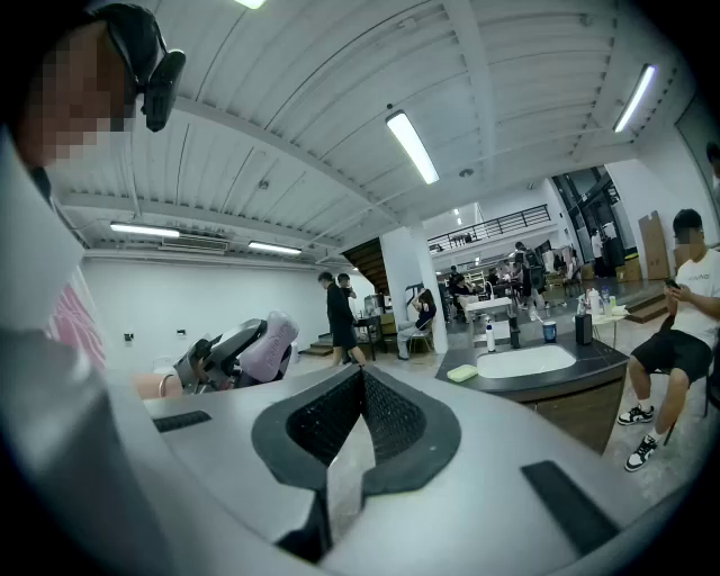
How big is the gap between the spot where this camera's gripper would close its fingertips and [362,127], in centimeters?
208.4

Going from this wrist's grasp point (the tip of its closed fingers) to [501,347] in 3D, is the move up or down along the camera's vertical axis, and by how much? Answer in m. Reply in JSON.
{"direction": "down", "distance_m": 0.318}

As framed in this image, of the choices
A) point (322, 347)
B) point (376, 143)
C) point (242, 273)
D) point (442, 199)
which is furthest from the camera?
point (322, 347)

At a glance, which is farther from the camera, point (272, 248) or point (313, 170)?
point (272, 248)

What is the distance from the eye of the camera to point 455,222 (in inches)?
280.79

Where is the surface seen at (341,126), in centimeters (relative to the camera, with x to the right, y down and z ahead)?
(-21.5, -155.4, 134.4)

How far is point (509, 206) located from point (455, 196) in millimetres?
5269

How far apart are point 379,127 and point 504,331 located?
3100mm

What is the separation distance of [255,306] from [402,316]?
141.13 inches

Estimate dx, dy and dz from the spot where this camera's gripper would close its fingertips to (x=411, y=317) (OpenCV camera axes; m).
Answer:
(1.068, 0.747, 3.492)

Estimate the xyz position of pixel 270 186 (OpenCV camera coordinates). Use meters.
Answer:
(-1.270, -1.312, 1.989)

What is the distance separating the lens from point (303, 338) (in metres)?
4.670

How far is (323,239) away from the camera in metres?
3.936

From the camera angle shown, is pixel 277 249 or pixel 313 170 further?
pixel 277 249

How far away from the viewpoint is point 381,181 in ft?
7.755

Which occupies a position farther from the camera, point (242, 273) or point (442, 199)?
point (242, 273)

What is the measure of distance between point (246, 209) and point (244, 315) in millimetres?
2564

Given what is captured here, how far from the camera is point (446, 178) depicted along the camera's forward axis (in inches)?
92.88

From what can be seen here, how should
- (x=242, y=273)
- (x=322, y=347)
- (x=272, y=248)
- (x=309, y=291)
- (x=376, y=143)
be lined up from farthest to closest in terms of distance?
1. (x=309, y=291)
2. (x=322, y=347)
3. (x=242, y=273)
4. (x=272, y=248)
5. (x=376, y=143)

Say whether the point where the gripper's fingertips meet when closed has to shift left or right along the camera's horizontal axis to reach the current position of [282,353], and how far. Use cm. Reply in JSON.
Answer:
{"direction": "left", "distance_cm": 9.6}

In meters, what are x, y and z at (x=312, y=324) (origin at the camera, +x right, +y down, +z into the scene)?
(-1.549, 1.322, 4.983)

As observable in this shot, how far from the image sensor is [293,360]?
367.4 cm

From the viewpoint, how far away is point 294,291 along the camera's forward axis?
4.753 metres

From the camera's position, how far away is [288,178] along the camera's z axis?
193.6 centimetres

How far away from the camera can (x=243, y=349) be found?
0.587 ft

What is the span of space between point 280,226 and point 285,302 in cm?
223.9

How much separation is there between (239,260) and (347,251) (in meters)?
2.834
